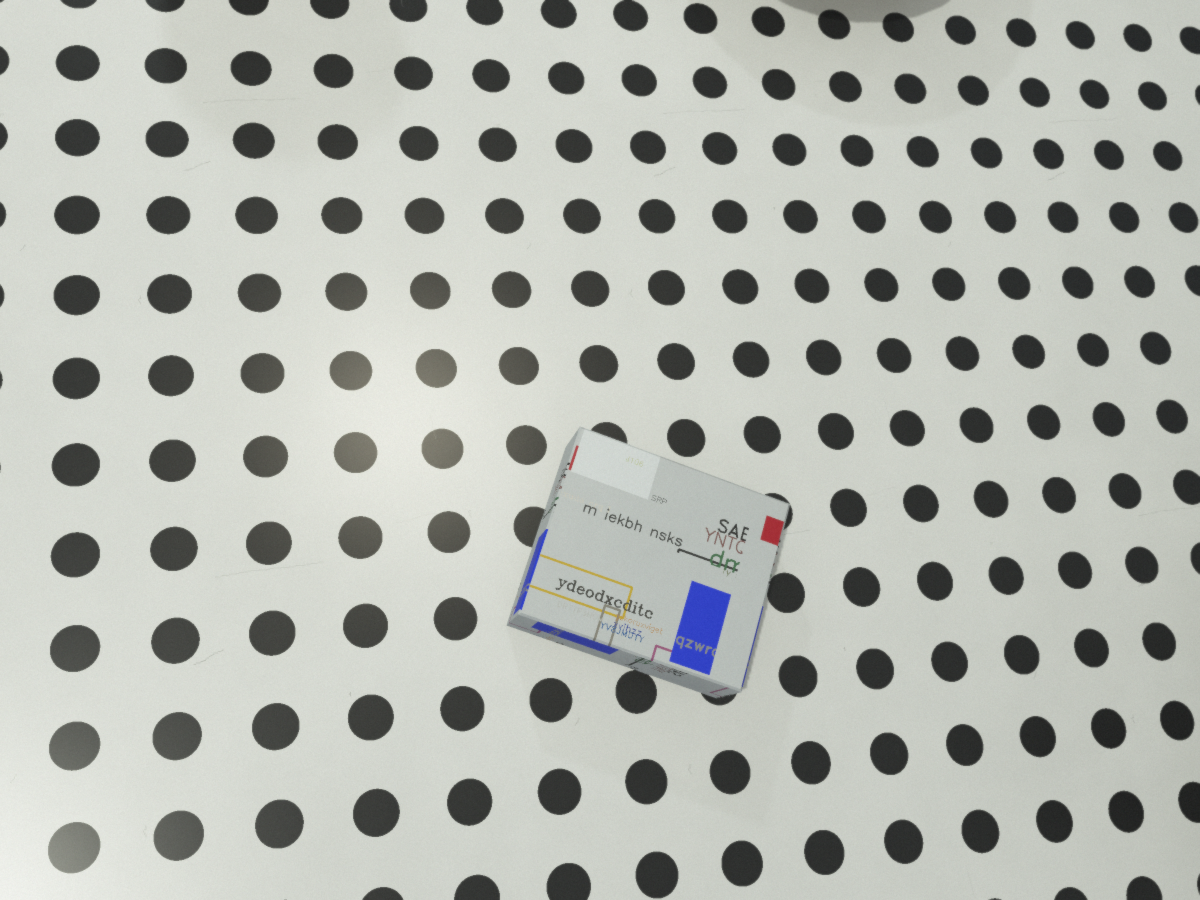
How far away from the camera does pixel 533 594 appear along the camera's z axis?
412 mm

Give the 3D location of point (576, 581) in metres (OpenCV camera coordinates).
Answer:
(-0.008, 0.046, 0.416)

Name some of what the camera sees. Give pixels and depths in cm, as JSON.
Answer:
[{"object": "box", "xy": [651, 565], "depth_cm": 42.4}]

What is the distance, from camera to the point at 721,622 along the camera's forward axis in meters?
0.424

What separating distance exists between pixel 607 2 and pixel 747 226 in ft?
0.383

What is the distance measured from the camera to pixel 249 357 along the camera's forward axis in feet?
1.451

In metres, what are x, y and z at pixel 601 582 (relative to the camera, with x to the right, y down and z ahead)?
(0.001, 0.046, 0.418)

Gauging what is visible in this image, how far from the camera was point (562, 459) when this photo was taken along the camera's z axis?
0.453m

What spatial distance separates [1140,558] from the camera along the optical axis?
0.502 metres

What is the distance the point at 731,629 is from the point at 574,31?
26.4 centimetres

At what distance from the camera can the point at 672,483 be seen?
434 millimetres

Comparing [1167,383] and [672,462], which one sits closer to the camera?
[672,462]

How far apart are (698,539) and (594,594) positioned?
0.044m

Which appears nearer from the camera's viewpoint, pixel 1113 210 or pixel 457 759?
pixel 457 759

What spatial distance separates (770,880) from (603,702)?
0.087m

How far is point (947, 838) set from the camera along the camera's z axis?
450mm

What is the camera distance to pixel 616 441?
0.434 meters

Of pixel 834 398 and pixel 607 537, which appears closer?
pixel 607 537
